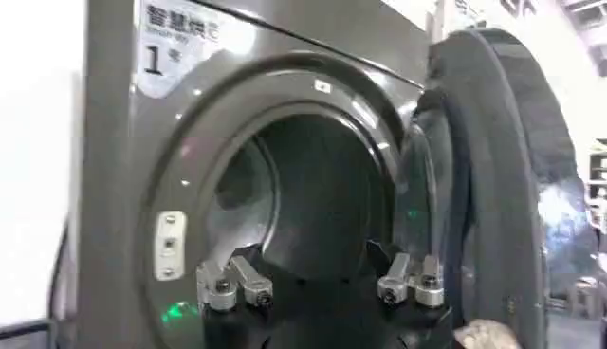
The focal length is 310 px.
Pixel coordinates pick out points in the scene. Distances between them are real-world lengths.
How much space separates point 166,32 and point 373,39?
38.0 cm

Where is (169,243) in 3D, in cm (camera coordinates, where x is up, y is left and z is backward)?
(-9.1, 17.5, -41.3)

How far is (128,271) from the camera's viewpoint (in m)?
0.386

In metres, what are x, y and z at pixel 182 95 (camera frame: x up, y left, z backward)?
(0.103, 0.155, -0.406)

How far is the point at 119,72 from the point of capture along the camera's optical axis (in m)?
0.371

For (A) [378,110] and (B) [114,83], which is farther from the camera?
(A) [378,110]

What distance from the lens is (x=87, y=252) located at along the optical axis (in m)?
0.380

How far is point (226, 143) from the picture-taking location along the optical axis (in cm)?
44.4

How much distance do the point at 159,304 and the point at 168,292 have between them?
0.058 ft

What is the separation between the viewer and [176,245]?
41.7 centimetres

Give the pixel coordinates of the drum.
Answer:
[303, 200]

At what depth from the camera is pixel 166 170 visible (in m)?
0.407

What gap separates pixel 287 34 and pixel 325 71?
92mm

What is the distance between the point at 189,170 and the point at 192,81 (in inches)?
4.64

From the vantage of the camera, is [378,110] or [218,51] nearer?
[218,51]

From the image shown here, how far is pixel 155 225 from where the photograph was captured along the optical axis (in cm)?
40.4

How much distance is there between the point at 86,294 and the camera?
38.0 centimetres
